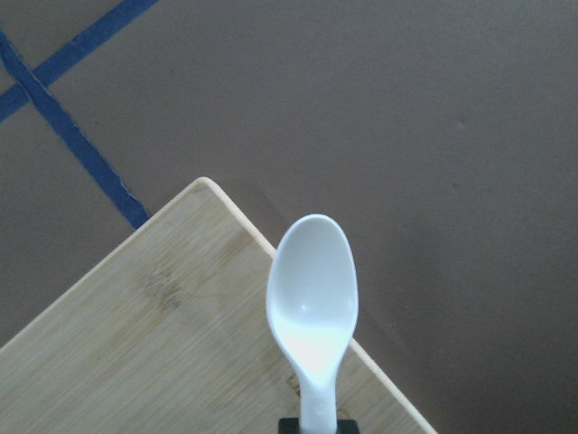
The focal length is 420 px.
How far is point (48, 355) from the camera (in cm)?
17.3
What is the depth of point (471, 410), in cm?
18.8
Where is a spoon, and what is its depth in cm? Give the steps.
Pixel: (312, 287)
Edge pixels: (269, 324), (355, 324)
Size in pixels = 355 - 269 = 86 px
Actual size ≈ 3.0 cm
Distance from the camera = focal length * actual size / size in pixels = 420 * 3.0 / 86 = 14.7 cm
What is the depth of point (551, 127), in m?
0.198
